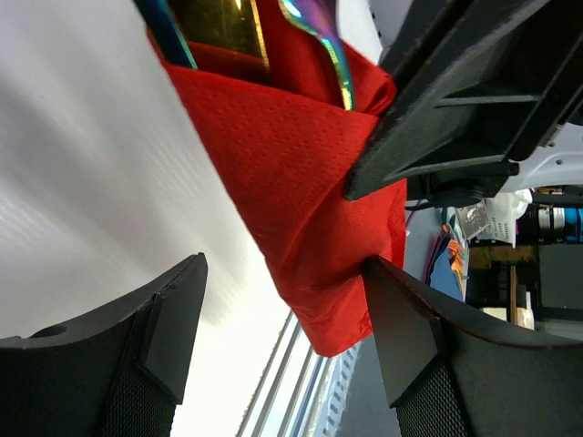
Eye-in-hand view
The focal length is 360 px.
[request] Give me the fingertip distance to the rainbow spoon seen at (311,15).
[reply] Estimated at 3.9 in.
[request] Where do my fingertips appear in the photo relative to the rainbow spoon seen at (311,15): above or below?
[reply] In the photo, the fingertips are below the rainbow spoon seen at (311,15).
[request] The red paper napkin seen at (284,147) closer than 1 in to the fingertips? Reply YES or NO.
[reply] NO.
